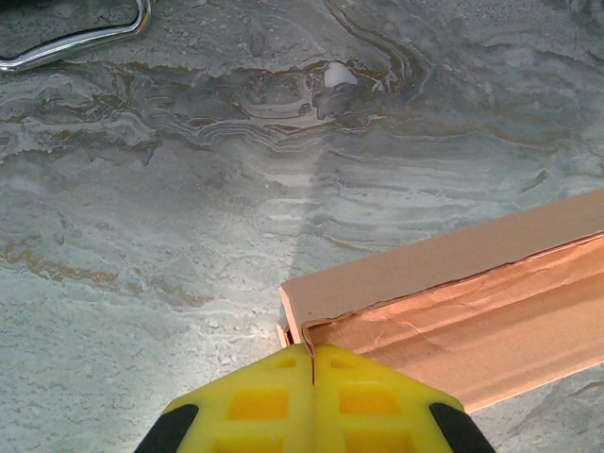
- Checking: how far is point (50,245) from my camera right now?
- 207 millimeters
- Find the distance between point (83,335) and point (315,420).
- 190 millimeters
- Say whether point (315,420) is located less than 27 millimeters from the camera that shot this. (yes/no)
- no
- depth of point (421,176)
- 237 millimeters
